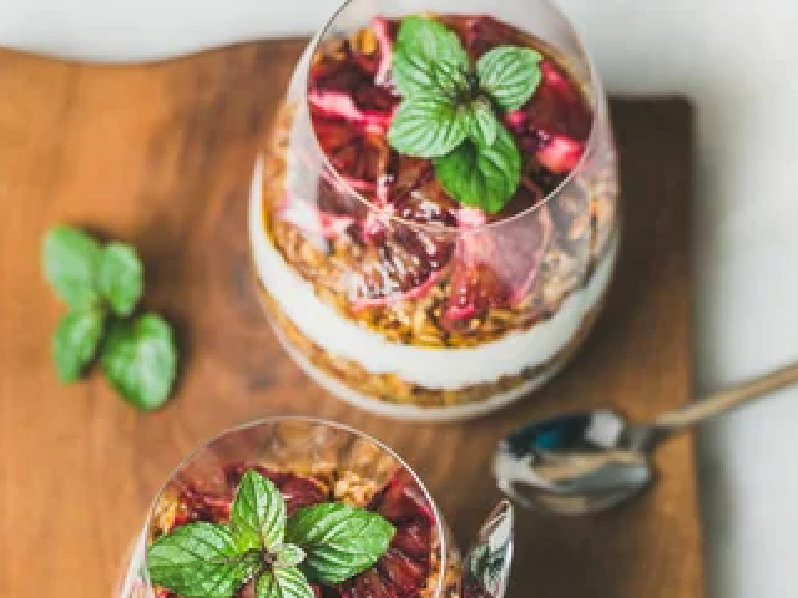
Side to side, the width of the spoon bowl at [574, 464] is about 27 mm.
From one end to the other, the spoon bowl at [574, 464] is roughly 42 mm.
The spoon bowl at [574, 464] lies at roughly 742 mm from the camera.
